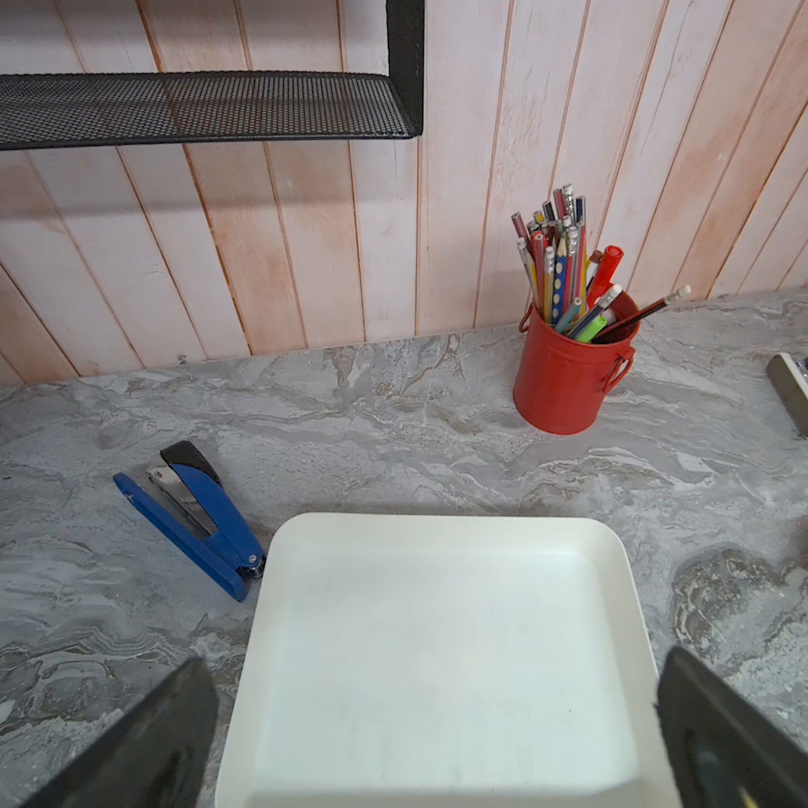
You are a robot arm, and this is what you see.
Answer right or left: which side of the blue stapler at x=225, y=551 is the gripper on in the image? Right.
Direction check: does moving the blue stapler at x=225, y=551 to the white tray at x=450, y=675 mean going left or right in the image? Right.
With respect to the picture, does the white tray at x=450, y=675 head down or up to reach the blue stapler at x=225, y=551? Up.
